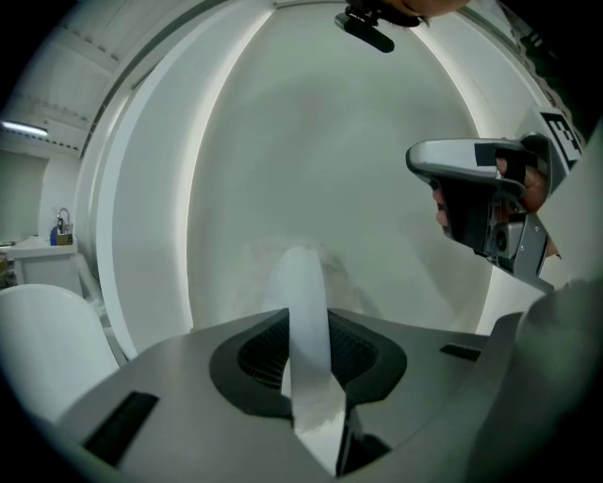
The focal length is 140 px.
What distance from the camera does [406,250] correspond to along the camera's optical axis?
22.1cm

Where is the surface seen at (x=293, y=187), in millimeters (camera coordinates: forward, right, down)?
(245, -15, -97)

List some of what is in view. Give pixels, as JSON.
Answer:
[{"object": "white handle", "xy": [303, 321]}]

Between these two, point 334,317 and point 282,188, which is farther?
point 282,188

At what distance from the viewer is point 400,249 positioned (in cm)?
22.2

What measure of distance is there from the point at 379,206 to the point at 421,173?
0.124m

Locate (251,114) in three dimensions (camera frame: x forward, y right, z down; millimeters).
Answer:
(245, -113, -283)

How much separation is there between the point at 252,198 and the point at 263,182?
0.119 ft

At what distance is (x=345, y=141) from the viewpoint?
22.4 centimetres

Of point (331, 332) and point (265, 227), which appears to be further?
point (265, 227)

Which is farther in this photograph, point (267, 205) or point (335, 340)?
point (267, 205)

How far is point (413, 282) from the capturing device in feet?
0.719

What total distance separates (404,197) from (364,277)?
0.161 m

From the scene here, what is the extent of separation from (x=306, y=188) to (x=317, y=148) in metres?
0.079

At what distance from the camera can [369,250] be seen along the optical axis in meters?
0.232

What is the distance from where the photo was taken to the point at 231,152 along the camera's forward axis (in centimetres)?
25.6

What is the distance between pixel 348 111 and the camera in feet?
0.719

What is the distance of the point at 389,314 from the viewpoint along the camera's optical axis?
0.228 metres
